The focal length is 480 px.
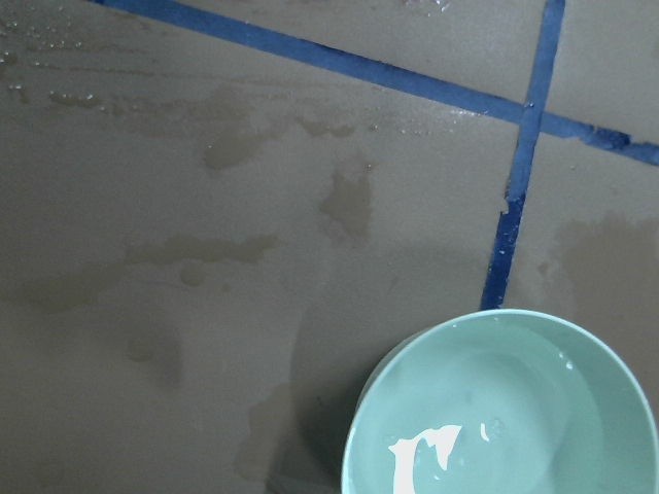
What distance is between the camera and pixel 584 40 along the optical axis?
222mm

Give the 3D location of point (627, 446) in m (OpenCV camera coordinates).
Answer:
(0.115, 0.076, 0.184)

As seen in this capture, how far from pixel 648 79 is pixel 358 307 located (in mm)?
175

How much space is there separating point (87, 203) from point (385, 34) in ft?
0.48

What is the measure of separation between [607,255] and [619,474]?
3.70 inches

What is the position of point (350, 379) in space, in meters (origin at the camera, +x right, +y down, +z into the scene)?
(0.009, 0.056, 0.207)

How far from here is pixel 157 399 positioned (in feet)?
0.65

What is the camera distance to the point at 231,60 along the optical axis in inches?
7.96

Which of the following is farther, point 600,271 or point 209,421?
point 600,271

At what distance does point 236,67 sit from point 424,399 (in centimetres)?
16.1

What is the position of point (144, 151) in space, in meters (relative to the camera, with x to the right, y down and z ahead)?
(-0.076, -0.040, 0.197)

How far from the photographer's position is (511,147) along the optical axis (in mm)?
217

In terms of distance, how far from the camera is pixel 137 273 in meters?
0.20

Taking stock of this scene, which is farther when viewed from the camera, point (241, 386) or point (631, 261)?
point (631, 261)

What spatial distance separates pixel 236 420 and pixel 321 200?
100mm

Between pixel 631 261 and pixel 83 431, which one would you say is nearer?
pixel 83 431

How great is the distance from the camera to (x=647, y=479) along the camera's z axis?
0.585 feet

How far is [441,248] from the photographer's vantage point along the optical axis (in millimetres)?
212

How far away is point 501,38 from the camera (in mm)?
217

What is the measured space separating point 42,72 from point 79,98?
0.058 ft

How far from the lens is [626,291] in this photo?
0.731ft
